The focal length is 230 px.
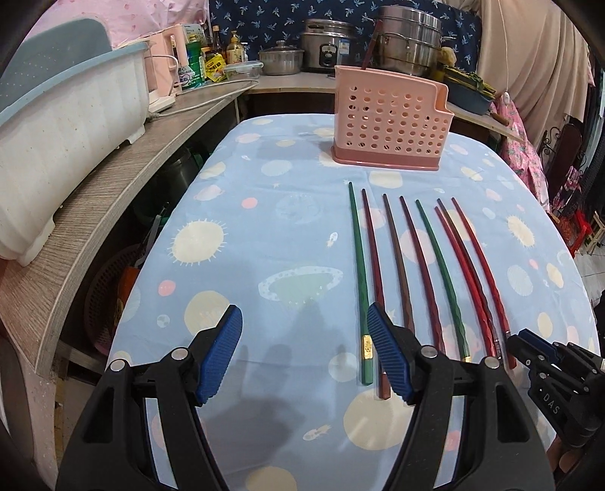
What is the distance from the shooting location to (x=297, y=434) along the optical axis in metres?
0.124

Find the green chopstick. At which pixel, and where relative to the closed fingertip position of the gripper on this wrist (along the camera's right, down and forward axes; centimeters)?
(359, 264), offset (5.4, -1.6, 8.6)

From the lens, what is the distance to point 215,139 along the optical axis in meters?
0.623

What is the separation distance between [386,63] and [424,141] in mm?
699

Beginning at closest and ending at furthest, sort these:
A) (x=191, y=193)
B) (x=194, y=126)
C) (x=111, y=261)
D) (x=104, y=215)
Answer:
(x=104, y=215)
(x=191, y=193)
(x=194, y=126)
(x=111, y=261)

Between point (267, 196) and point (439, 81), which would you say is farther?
point (439, 81)

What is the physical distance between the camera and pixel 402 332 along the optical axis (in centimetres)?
8.7

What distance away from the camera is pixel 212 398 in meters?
0.139

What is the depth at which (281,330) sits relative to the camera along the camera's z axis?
178 mm

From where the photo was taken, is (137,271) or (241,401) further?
(137,271)

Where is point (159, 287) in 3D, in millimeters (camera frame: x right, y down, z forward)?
(-145, 43, 200)

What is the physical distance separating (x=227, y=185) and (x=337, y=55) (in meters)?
0.827

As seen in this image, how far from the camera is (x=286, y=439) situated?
12.1cm

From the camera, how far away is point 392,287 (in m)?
0.200

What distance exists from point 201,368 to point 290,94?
78.2 centimetres

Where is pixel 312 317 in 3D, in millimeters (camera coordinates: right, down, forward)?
(7, 59, 185)

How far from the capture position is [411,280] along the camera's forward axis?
20.5cm

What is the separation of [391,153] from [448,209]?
0.120 meters
